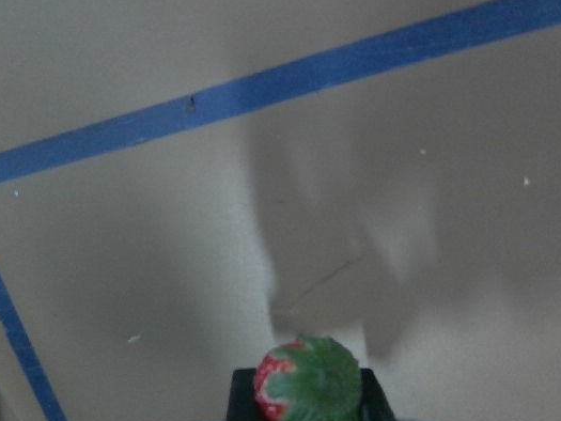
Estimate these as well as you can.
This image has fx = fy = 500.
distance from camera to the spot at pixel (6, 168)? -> 17.4 centimeters
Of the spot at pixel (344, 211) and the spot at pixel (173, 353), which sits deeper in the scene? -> the spot at pixel (173, 353)
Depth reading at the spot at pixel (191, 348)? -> 18.2 centimeters
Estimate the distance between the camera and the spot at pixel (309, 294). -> 16.6 centimeters
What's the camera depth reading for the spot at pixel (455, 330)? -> 16.0 centimeters
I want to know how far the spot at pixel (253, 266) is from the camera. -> 16.6 centimeters
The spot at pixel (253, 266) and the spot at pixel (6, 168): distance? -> 9.5 centimeters
